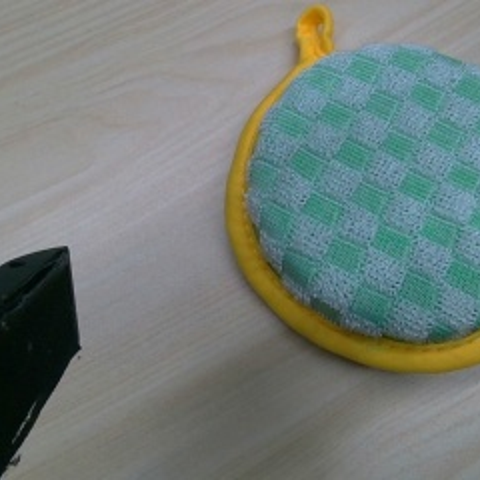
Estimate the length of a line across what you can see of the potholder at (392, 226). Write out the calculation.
Actual span ≈ 11.3 cm
Edges: (331, 351), (473, 66)
Span in pixels = √((473 - 331)² + (351 - 66)²) = 318 px
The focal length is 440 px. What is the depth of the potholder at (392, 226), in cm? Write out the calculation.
Depth = focal length × actual span / span in pixels = 440 × 11.3 / 318 = 15.6 cm
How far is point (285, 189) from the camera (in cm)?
14.6
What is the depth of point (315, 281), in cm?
13.7
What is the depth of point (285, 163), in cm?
14.8
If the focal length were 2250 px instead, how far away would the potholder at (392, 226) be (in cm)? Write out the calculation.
Depth = focal length × actual span / span in pixels = 2250 × 11.3 / 318 = 80.0 cm
